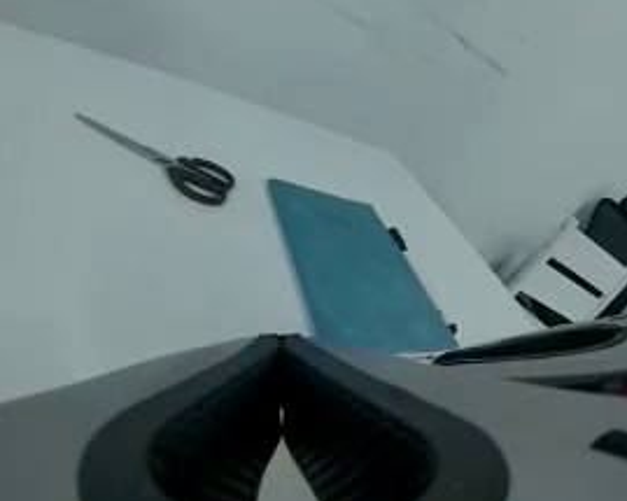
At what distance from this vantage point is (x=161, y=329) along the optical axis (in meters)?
0.205

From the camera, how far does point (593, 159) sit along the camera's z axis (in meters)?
1.429

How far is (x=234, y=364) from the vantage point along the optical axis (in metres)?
0.097

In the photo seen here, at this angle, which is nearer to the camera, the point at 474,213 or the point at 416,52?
the point at 416,52

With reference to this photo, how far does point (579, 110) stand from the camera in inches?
45.34

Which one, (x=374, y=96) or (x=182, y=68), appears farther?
(x=374, y=96)

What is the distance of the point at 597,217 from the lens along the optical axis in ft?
5.475

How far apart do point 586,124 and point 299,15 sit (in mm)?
1320

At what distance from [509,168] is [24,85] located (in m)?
1.448

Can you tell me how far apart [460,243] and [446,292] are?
0.168 meters

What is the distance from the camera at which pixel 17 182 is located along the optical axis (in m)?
0.203

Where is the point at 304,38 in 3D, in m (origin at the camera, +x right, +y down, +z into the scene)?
(-0.013, -0.454, 0.665)

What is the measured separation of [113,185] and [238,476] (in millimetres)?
247

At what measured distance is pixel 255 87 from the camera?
712 mm

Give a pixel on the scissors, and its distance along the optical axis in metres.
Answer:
[189,178], 0.308 metres

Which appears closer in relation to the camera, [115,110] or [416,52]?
[115,110]

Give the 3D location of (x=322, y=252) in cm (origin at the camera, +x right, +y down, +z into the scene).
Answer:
(0.9, 0.2, 33.1)

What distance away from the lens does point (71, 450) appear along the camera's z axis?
0.053m
